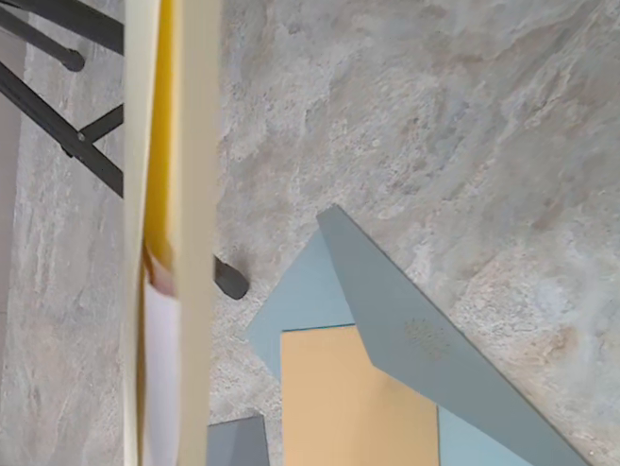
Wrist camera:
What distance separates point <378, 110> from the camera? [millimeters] 448 mm
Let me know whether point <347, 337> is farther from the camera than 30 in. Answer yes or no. no
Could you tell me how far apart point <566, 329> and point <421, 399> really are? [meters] 0.09 m
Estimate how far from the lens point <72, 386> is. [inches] 24 in
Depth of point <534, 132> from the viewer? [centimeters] 39 cm
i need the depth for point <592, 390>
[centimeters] 35 cm
